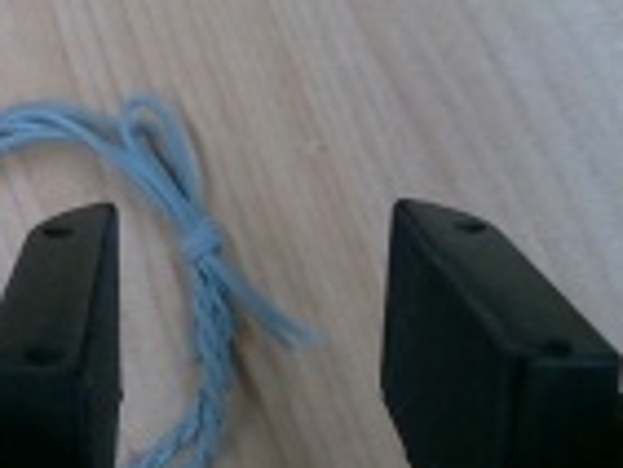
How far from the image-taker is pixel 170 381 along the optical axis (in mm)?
144

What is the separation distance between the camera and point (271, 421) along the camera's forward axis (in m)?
0.145

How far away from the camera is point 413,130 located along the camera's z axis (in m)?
0.150

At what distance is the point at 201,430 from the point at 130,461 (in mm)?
12

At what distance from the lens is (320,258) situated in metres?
0.147

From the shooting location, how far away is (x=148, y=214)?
5.73 inches

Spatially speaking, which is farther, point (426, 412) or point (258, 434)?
point (258, 434)

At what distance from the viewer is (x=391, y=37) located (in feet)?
0.492

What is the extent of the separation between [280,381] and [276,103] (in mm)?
42

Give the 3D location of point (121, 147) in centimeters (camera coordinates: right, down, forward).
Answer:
(-3.0, -1.3, 14.5)

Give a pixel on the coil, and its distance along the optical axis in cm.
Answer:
(205, 249), 14.3 cm

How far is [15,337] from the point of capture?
0.074m

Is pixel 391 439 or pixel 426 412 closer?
pixel 426 412

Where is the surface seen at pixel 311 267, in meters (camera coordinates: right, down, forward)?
(-0.001, 0.005, 0.147)

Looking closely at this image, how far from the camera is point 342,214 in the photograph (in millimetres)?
148

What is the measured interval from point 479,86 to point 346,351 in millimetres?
45

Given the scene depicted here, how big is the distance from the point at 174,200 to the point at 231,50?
25 mm
